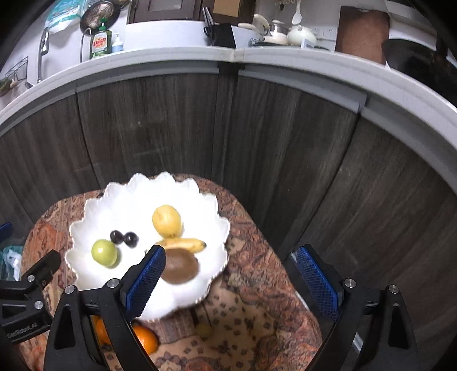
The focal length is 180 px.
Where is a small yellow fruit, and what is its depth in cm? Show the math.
Position in the image: (167, 222)
Edges: (165, 204), (168, 237)
Apparent span = √((168 − 165)² + (237 − 204)²) = 33 px
True span ≈ 5.6 cm
Distance from the camera = focal length × true span ÷ apparent span = 180 × 5.6 ÷ 33 = 30.5 cm
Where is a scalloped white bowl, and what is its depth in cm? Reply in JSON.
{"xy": [126, 207], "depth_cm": 31.9}
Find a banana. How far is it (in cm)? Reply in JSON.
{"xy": [194, 245], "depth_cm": 27.6}
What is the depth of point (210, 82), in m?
0.418
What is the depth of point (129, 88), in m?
0.329
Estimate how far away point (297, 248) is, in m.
0.368
